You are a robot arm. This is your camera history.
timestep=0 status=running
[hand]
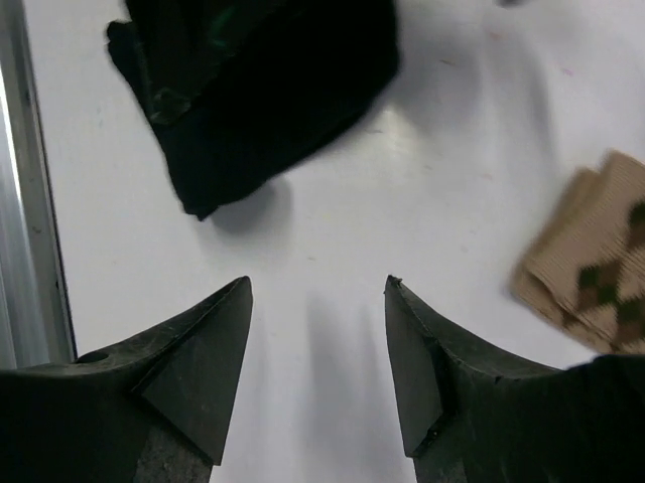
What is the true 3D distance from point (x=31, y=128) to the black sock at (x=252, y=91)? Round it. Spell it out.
thirteen centimetres
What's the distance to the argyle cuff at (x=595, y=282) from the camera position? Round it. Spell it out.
nineteen centimetres
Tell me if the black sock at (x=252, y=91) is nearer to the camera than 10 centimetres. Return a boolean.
false
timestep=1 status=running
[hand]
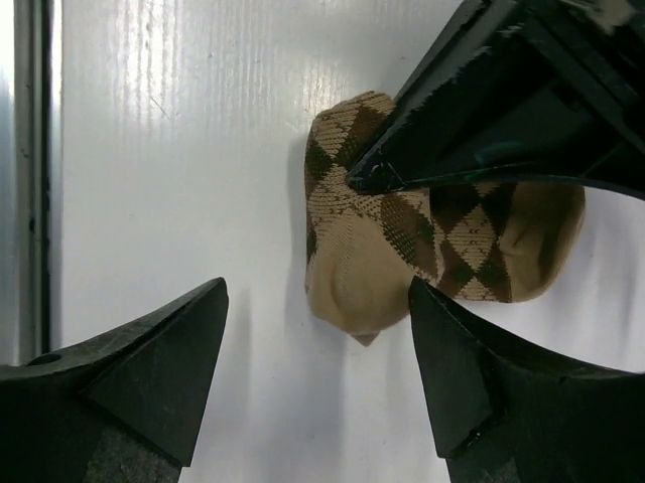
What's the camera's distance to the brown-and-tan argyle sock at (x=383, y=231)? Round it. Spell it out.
sixteen centimetres
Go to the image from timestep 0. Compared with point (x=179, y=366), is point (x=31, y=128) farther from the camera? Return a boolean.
true
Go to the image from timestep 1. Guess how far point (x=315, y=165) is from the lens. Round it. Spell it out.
seventeen centimetres
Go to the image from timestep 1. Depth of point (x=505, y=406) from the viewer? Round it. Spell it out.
seven centimetres
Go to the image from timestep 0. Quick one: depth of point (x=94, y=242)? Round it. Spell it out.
twenty-two centimetres
